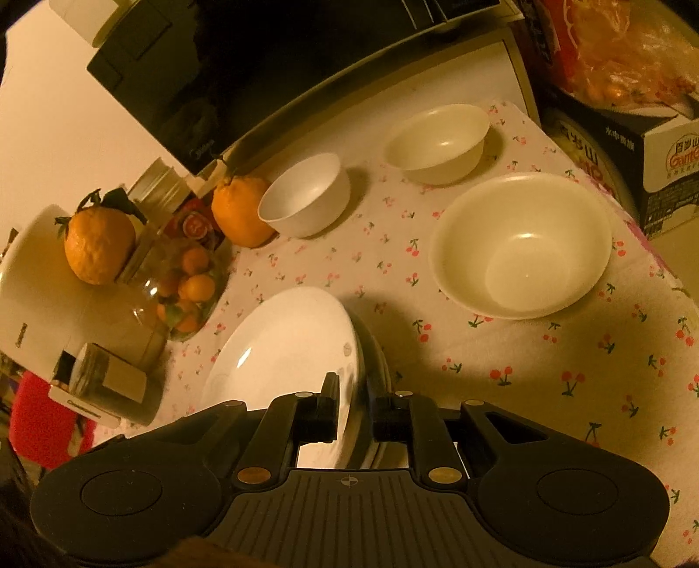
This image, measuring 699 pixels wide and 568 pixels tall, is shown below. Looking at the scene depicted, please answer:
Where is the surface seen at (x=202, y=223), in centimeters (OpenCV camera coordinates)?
(-21.2, -11.2, 42.6)

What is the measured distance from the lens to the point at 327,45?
0.265m

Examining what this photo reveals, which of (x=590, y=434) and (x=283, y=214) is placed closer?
(x=590, y=434)

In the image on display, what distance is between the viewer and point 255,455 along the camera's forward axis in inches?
2.46

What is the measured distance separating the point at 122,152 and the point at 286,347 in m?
0.500

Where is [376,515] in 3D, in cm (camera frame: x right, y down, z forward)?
(0.5, 3.6, 4.6)

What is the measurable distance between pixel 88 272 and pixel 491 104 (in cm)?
51.4

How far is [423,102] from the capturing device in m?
0.363

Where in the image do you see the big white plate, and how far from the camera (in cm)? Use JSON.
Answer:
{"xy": [284, 345], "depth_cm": 20.9}

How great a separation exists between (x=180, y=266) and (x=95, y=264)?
0.119 metres

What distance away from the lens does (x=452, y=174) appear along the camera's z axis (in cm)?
26.8

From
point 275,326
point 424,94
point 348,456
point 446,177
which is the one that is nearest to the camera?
point 348,456

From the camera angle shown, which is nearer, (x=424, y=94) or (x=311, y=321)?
(x=311, y=321)

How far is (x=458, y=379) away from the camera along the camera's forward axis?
18.8 centimetres

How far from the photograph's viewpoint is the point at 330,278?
0.999 ft

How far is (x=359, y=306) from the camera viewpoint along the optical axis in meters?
0.264

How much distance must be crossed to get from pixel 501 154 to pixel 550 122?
1.441ft

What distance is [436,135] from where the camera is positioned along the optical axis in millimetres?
309
